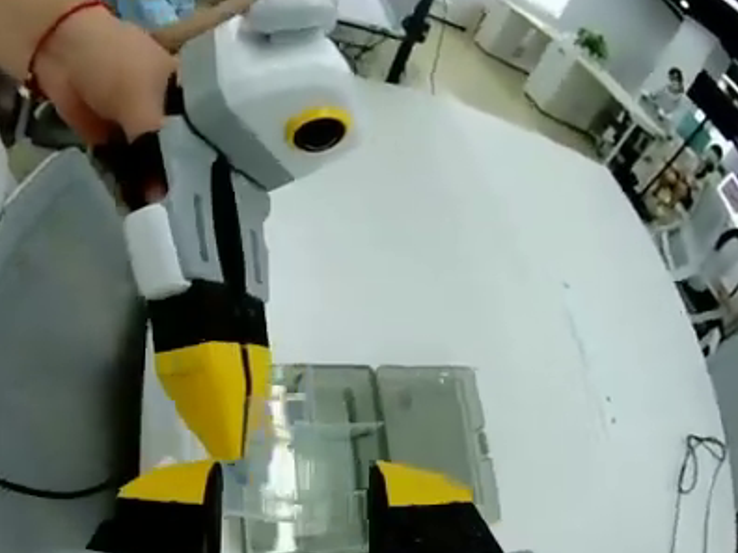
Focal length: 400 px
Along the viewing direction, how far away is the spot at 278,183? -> The z-distance from the camera to the spot at 278,183 is 7.2 inches.
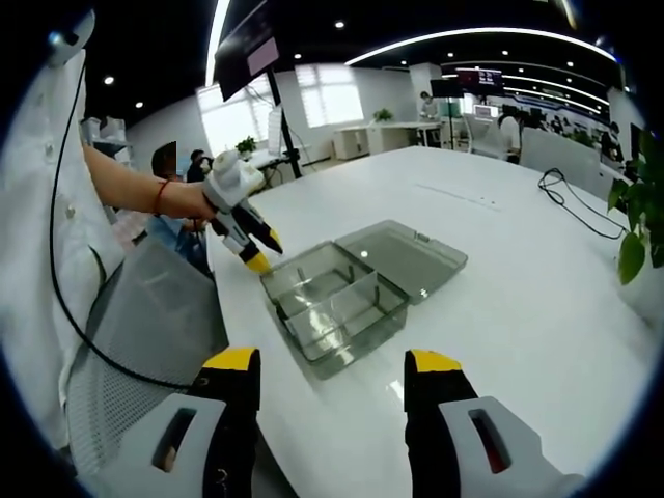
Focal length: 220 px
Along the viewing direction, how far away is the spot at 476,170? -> The z-distance from the camera to the spot at 476,170 is 24.9 inches.
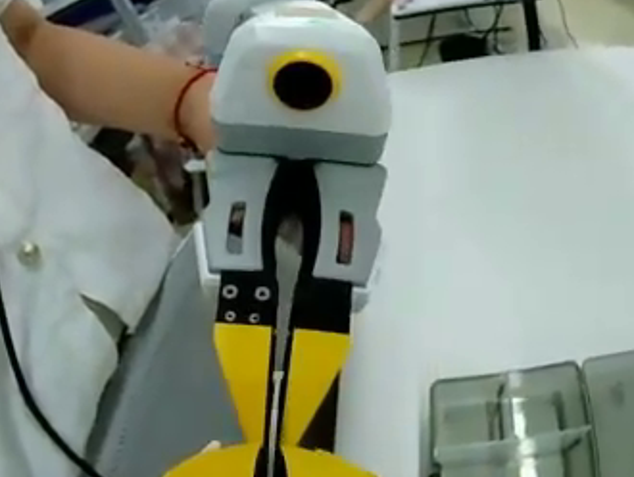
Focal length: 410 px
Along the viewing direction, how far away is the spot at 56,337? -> The z-distance from the camera to the spot at 56,337 is 7.0 inches.
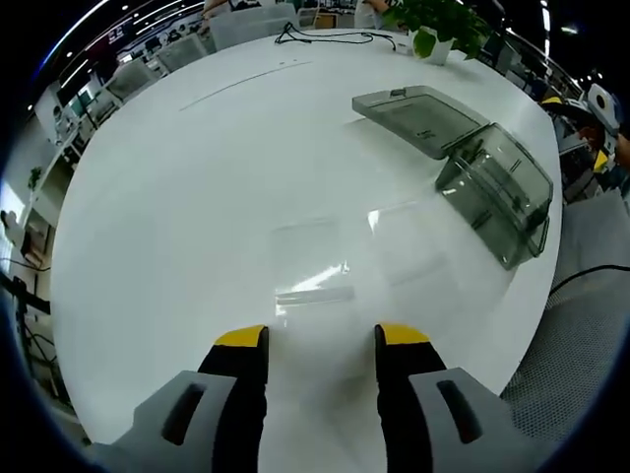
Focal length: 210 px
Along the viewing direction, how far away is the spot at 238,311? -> The z-distance from the camera to the spot at 238,311 is 4.9 inches.
